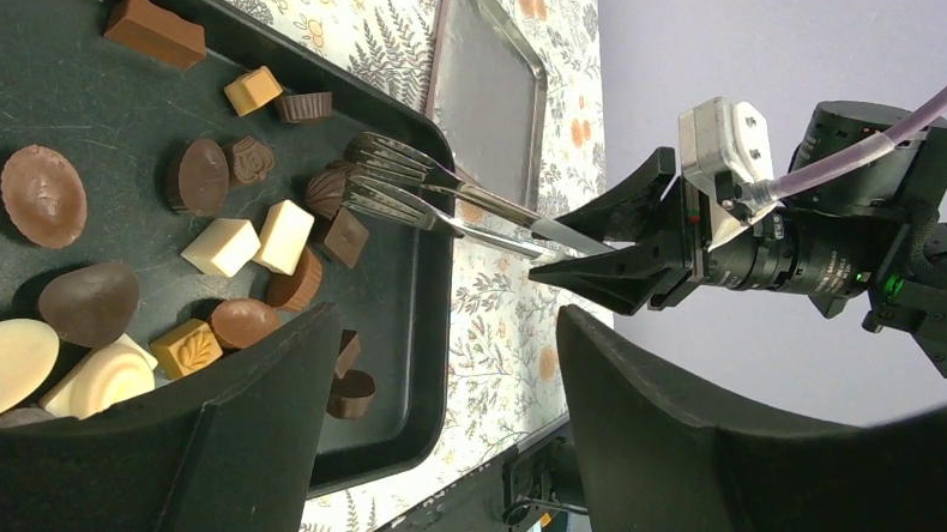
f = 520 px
With respect to the gripper, is the tray at (x=67, y=94) located on the left or on the right? left
What's the z-distance of the tray at (x=67, y=94) from the camera? 8.2 in
